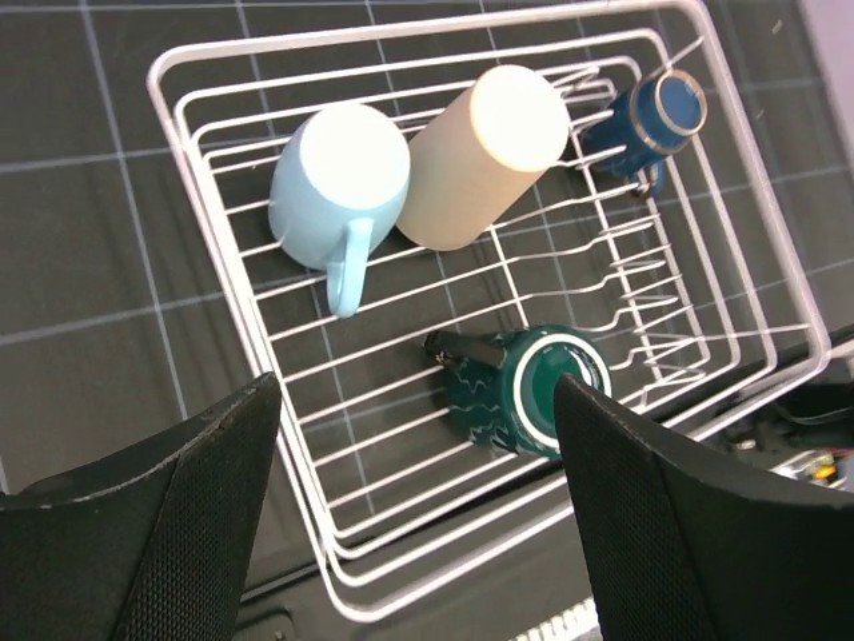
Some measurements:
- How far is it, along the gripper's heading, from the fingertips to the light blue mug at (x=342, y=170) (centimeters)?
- 15.0cm
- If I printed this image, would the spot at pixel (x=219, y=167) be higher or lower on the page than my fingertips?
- higher
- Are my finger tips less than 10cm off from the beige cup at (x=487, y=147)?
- no
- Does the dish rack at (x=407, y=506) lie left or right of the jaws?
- left
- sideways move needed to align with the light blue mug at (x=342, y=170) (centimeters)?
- left: 3.9cm
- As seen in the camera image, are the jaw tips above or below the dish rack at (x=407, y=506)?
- above
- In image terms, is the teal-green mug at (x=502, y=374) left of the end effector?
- no
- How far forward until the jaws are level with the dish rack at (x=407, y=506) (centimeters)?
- 6.1cm
